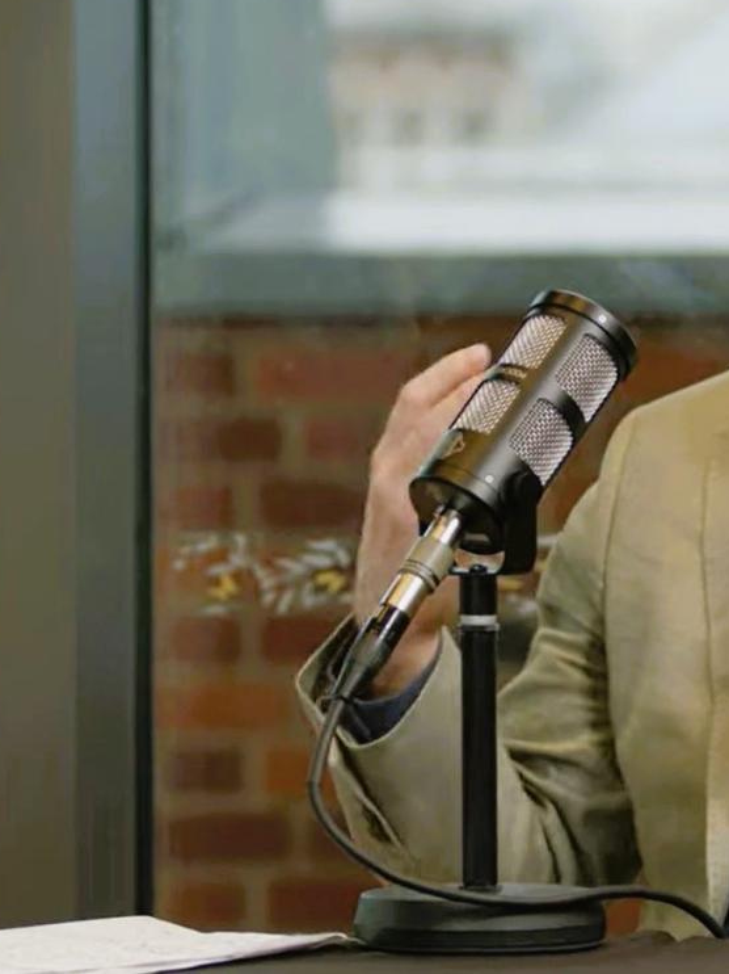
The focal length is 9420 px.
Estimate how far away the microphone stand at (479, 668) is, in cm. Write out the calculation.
Opposite edges: (489, 569), (371, 949)
True size across the line of sight ≈ 19.5 cm
Size in pixels = √((489 - 371)² + (949 - 569)²) = 398 px
Depth = focal length × true size / size in pixels = 9420 × 19.5 / 398 = 461.5 cm
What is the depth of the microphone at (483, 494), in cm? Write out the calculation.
Opposite edges: (560, 288), (352, 700)
True size across the line of sight ≈ 22.6 cm
Size in pixels = √((560 - 352)² + (700 - 288)²) = 462 px
Depth = focal length × true size / size in pixels = 9420 × 22.6 / 462 = 460.8 cm
